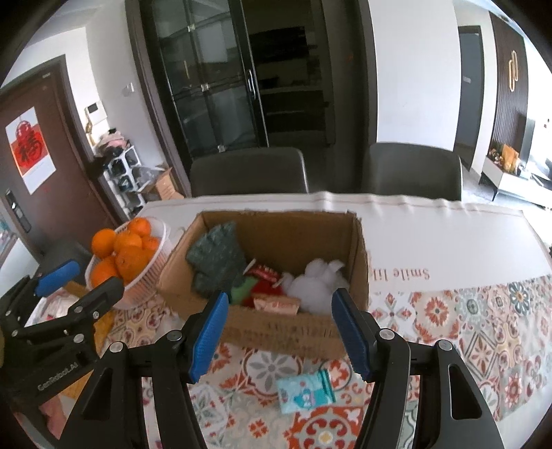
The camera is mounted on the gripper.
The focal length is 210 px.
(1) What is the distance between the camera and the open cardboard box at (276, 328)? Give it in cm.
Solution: It's about 19.8 cm away.
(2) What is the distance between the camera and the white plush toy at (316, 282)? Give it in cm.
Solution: It's about 28.8 cm away.
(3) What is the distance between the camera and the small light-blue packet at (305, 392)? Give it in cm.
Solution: It's about 21.8 cm away.
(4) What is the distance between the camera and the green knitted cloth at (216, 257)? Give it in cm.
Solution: It's about 29.8 cm away.
